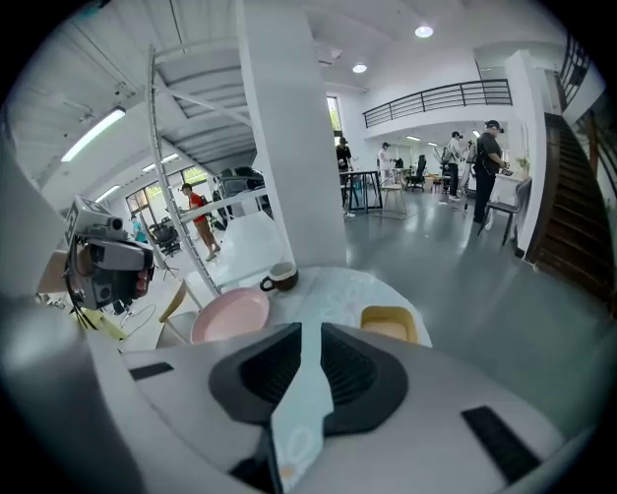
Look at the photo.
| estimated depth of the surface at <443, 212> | 213cm |
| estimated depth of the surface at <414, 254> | 137cm |
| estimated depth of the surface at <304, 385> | 22cm |
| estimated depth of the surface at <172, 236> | 349cm |
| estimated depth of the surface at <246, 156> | 143cm |
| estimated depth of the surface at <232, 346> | 6cm |
